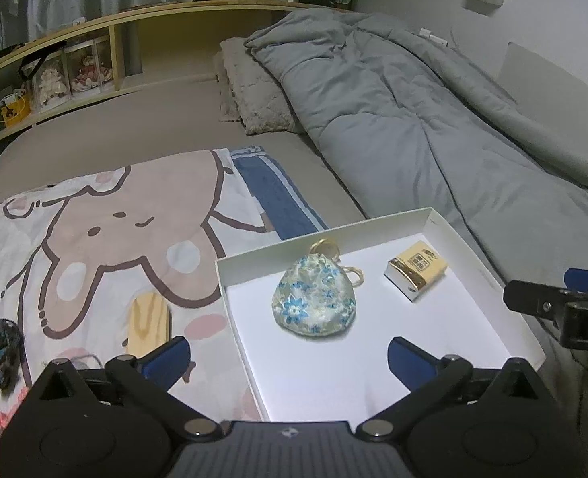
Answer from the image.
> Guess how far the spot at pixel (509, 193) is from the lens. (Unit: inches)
13.8 inches.
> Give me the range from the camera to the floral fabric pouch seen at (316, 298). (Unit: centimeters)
31.2 centimeters.
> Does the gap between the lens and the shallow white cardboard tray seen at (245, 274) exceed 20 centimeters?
Yes.
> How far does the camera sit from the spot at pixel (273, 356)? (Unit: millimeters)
289 millimeters.
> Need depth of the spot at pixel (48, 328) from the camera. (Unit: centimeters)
26.6 centimeters.
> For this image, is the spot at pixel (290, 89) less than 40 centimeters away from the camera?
No.
